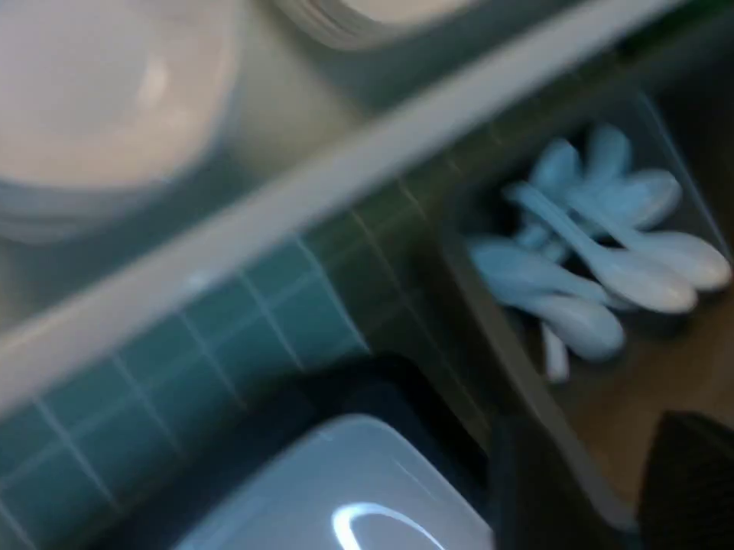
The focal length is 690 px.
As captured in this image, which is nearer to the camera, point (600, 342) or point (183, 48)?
point (183, 48)

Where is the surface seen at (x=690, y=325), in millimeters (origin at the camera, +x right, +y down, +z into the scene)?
(231, 36, 503)

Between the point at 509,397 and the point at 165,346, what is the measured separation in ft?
0.61

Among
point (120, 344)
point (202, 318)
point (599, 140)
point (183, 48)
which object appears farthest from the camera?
point (599, 140)

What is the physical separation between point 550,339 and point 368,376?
12.6cm

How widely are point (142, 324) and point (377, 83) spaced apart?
25.5 centimetres

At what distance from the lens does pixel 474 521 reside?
1.336 ft

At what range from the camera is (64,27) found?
0.882 feet

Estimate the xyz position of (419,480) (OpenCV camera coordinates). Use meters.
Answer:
(0.030, 0.118, 0.396)

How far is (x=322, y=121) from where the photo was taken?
0.41m

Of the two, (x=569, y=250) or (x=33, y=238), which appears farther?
(x=569, y=250)

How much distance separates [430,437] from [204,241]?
8.93 inches

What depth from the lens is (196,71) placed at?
0.28m

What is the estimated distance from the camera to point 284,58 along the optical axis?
15.86 inches

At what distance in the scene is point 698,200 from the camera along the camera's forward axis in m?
0.53

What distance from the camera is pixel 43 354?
0.676ft

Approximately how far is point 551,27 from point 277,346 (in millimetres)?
209

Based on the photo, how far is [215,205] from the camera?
0.38 meters

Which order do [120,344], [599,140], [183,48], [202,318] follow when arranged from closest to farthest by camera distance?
[120,344] < [183,48] < [202,318] < [599,140]

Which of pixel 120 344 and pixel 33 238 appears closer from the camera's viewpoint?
pixel 120 344

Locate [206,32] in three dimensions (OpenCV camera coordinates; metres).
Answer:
(-0.064, -0.097, 0.279)

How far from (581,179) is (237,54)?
263mm

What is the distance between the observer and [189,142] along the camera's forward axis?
0.851 ft
